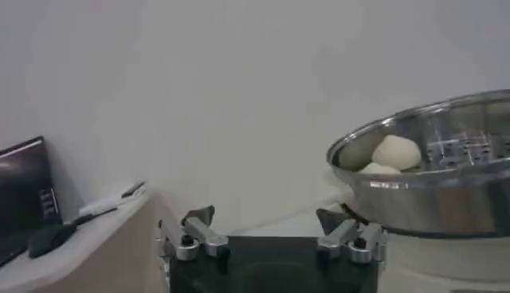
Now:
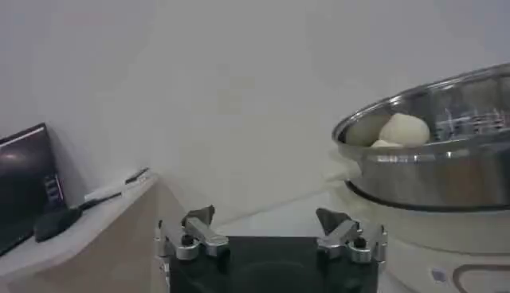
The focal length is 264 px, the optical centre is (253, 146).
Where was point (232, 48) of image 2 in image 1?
[230, 67]
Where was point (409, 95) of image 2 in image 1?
[401, 117]
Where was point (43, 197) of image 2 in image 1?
[38, 212]
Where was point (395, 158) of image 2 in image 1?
[387, 184]
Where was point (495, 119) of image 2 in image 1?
[482, 143]
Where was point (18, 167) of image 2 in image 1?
[14, 180]
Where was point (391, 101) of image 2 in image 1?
[384, 123]
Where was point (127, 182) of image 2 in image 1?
[123, 196]
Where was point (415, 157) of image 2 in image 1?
[406, 184]
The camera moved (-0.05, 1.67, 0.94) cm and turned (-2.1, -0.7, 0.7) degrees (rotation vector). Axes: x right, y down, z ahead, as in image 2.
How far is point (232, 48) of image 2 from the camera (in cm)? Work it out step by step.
In image 1: (230, 67)
Lens distortion: small
Corrected for the turn = (230, 67) rotated by (2.1, 0.7, -0.7) degrees = (232, 57)
Shift in y = 57 - 48 = 9 px, too small to triangulate
Estimated depth ≈ 65.2 cm
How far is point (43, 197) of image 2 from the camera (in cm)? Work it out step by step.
In image 1: (38, 212)
Lens distortion: small
Corrected for the turn = (38, 212) rotated by (2.1, 0.7, -0.7) degrees = (46, 204)
Shift in y = 204 - 197 = 7 px, too small to triangulate
Estimated depth ≈ 72.4 cm
